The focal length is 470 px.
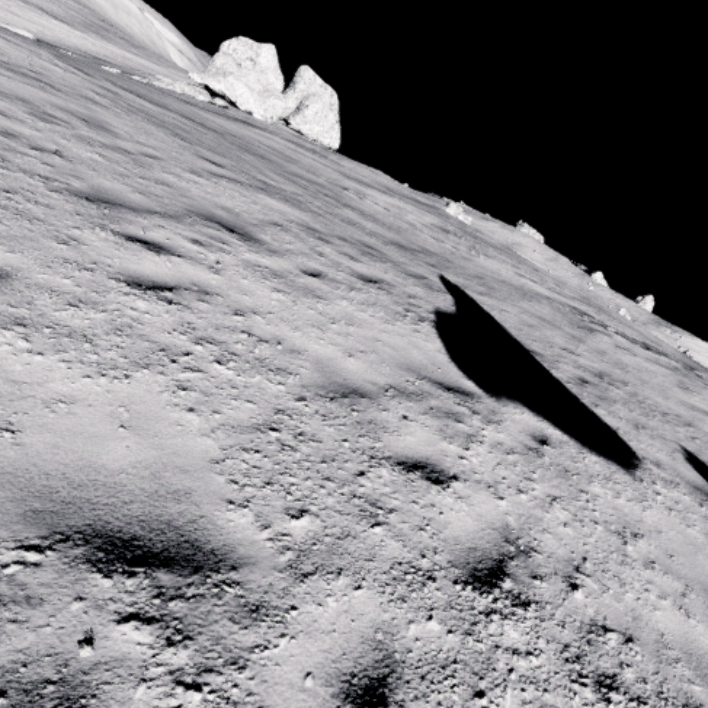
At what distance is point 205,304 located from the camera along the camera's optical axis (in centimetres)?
504

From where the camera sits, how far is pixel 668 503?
567cm

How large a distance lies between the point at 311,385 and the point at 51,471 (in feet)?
7.54

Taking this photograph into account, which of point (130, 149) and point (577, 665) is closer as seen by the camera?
point (577, 665)

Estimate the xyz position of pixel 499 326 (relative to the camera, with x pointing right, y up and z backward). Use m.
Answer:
(3.15, 0.58, -9.91)

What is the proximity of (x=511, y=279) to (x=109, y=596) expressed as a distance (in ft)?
53.8

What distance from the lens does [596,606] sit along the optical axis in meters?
3.46

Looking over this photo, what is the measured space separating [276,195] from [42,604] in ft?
33.1

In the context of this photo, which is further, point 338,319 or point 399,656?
point 338,319

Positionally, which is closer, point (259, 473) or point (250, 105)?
point (259, 473)

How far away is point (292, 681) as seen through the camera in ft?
7.10

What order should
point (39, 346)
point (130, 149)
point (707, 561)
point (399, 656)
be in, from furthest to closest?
point (130, 149) → point (707, 561) → point (39, 346) → point (399, 656)

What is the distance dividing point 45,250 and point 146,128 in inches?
285

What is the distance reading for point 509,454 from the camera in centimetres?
503

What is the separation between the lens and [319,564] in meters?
2.79

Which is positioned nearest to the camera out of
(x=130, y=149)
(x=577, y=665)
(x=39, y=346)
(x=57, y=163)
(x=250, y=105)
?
(x=577, y=665)

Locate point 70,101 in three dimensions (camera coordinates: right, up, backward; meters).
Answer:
(-5.49, 4.90, -9.82)

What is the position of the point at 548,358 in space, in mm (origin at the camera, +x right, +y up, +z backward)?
(4077, -103, -9472)

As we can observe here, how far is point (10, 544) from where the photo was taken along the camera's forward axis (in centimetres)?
224

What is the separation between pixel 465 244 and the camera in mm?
19002

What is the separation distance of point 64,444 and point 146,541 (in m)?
0.83

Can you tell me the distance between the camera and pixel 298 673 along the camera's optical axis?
86.7 inches

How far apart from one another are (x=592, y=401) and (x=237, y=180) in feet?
27.6
